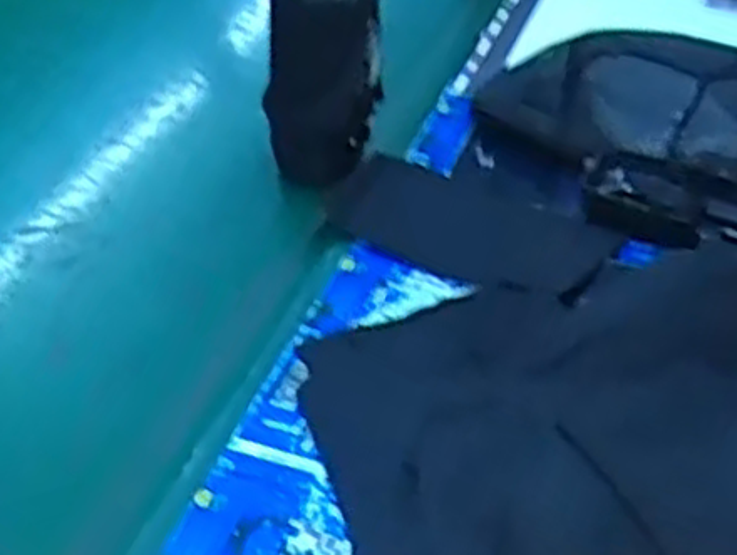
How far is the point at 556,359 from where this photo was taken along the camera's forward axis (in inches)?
19.80

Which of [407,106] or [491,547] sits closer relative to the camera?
[491,547]

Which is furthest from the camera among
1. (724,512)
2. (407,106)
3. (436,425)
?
(407,106)

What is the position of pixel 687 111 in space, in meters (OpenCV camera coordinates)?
(0.191, -0.100, 0.678)

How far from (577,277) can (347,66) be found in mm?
181

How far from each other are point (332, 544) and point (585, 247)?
22.7 cm

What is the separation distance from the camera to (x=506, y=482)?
1.509 feet

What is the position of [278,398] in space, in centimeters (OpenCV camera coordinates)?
(-4.5, 6.0, 55.9)

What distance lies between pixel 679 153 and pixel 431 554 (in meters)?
0.31

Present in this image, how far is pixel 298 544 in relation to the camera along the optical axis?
0.50 m

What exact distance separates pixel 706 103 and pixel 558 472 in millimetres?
311

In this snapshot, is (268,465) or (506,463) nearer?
(506,463)

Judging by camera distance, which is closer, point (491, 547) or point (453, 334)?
point (491, 547)

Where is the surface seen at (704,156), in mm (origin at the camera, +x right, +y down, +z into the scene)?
(198, -72, 672)

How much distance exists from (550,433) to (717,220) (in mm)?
236

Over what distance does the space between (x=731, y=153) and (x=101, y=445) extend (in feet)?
1.33

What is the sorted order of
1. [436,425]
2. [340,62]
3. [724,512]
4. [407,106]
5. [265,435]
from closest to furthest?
[724,512]
[436,425]
[265,435]
[340,62]
[407,106]

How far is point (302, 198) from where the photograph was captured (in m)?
0.69

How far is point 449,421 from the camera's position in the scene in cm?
48.5

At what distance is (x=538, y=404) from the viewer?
482 mm

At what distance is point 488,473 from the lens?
1.527 ft

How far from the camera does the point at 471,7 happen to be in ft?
3.33

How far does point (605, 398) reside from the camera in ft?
1.54
